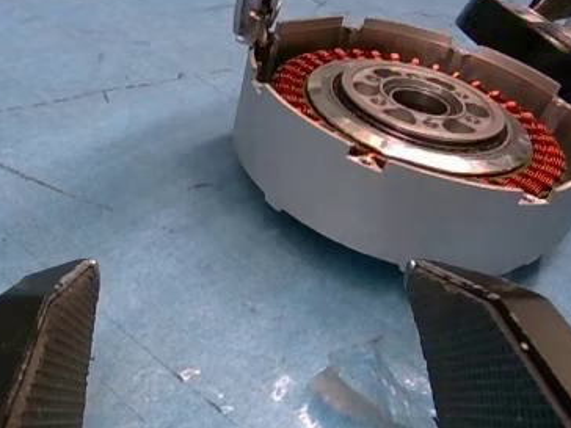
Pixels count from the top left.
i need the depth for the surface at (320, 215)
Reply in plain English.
In camera coordinates, the surface at (320, 215) has a depth of 141 mm.

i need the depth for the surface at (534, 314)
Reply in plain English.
In camera coordinates, the surface at (534, 314) has a depth of 81 mm.

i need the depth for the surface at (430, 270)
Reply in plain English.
In camera coordinates, the surface at (430, 270) has a depth of 114 mm.

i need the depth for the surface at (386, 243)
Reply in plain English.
In camera coordinates, the surface at (386, 243) has a depth of 139 mm.

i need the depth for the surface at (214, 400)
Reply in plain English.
In camera coordinates, the surface at (214, 400) has a depth of 114 mm.

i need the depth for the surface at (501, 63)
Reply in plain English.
In camera coordinates, the surface at (501, 63) has a depth of 195 mm.

